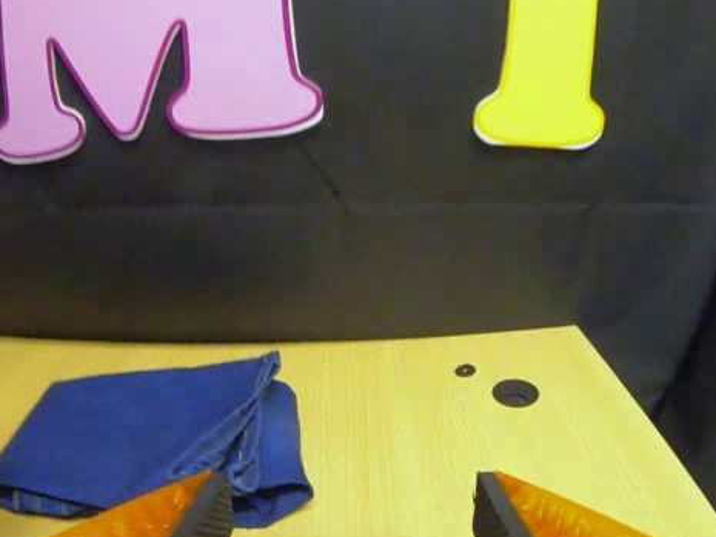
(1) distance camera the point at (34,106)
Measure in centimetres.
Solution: Close to 40.8 centimetres.
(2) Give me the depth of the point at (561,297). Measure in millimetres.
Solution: Somewhere near 629 millimetres.
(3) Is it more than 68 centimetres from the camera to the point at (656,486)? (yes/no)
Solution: no
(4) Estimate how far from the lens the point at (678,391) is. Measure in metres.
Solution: 0.701 metres or so.
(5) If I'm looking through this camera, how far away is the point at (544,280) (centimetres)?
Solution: That's 60.9 centimetres.
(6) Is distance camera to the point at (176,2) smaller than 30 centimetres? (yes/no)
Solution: no
